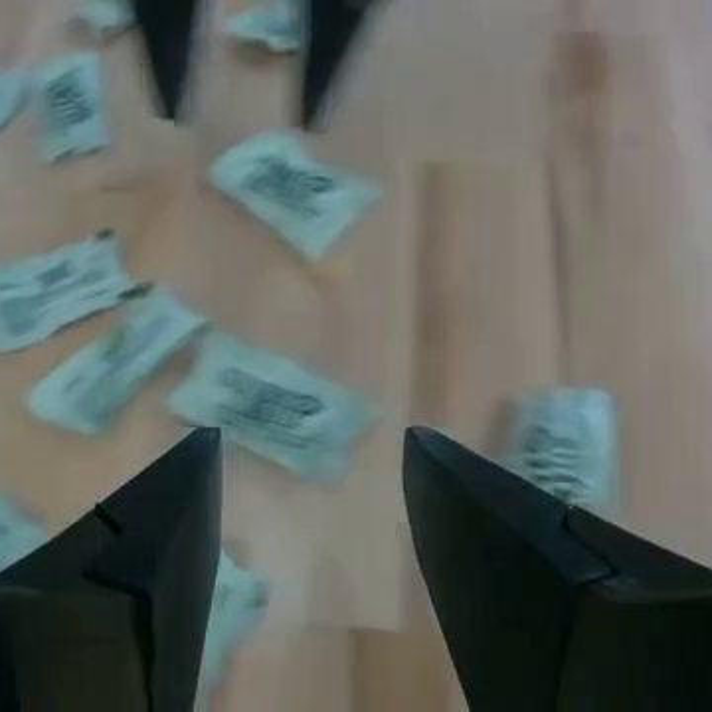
The lateral move that lines the hand up with the sachet is 0.009 metres to the left.
The forward offset of the sachet from the gripper's fingertips along the tool axis is 0.080 metres.
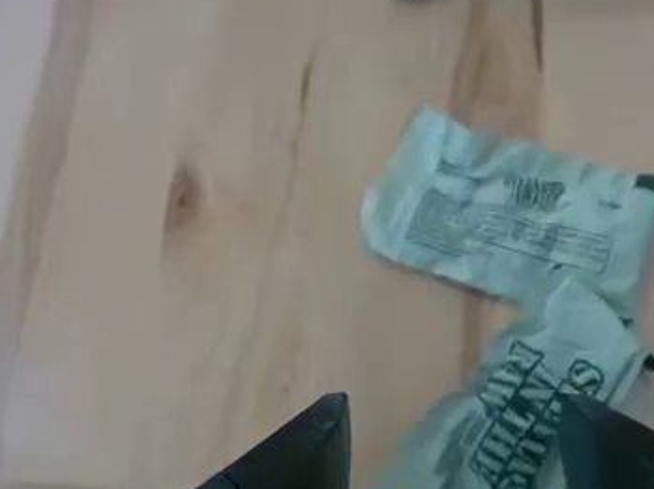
The lateral move that lines the hand up with the crumpled sachet located at (501, 448) is 0.008 metres to the right.
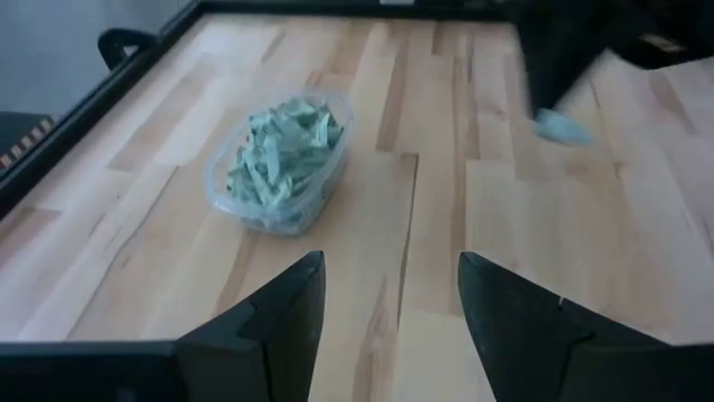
The lateral move that lines the hand up with the bin located at (280, 162) is 0.073 metres to the left.
